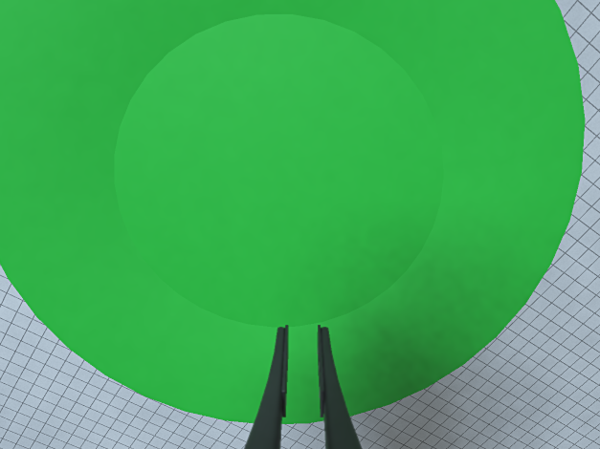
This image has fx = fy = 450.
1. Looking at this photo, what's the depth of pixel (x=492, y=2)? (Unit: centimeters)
17 cm
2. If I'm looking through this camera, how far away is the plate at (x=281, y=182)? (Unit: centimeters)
21 cm
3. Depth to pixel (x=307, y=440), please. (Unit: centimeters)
29 cm
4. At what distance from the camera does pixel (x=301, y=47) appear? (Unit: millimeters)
189 mm
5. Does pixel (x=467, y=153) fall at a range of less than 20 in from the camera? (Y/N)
Y
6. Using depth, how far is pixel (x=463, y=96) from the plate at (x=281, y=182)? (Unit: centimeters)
9 cm
